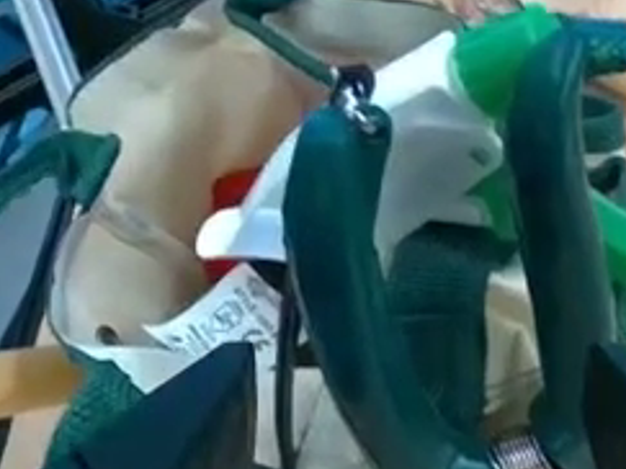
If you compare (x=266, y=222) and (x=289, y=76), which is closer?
(x=266, y=222)

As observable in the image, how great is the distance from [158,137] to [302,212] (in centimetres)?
16.9

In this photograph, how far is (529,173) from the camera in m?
0.124

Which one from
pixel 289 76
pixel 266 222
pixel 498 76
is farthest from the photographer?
pixel 289 76

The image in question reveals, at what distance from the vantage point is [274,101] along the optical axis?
290mm

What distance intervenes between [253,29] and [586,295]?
155 mm

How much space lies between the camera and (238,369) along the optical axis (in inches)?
3.77

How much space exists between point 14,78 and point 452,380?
2.247 ft

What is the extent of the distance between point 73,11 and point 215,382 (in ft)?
2.033

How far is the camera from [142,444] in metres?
0.075

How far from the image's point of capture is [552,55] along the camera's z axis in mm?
121

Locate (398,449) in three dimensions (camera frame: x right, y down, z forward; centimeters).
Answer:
(1.4, 3.5, 13.7)

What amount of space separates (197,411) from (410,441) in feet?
0.207

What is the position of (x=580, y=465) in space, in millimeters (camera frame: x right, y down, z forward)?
(46, 39, 140)

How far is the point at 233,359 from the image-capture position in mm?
99

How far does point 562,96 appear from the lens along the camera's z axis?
0.396 feet

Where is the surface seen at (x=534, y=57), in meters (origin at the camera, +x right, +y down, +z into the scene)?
(0.033, -0.026, 0.122)

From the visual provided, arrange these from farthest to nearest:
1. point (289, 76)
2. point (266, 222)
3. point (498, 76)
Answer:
point (289, 76), point (266, 222), point (498, 76)

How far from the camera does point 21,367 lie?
0.688ft

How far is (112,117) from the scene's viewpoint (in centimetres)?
27.5
